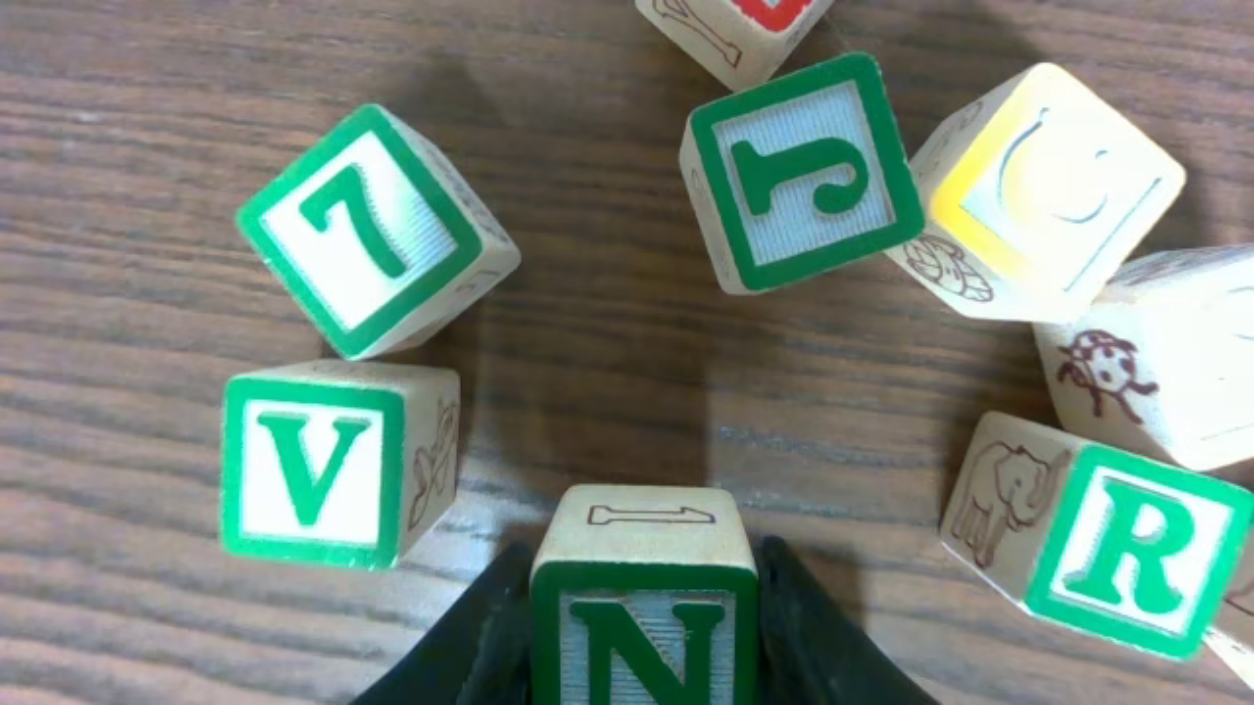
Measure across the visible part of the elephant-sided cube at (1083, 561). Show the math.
Physical size ≈ 3.0 cm
Endpoints: (1064, 626), (1118, 450)
Size in the image = √((1118 - 1064)² + (626 - 450)²) = 184 px
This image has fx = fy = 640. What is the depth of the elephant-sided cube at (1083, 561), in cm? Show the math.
Distance from the camera = focal length × physical size / size in the image = 640 × 3.0 / 184 = 10.4 cm
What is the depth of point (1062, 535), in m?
0.101
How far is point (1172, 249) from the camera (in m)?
0.126
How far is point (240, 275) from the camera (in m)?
0.130
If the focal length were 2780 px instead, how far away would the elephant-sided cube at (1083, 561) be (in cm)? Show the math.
Distance from the camera = focal length × physical size / size in the image = 2780 × 3.0 / 184 = 45.3 cm
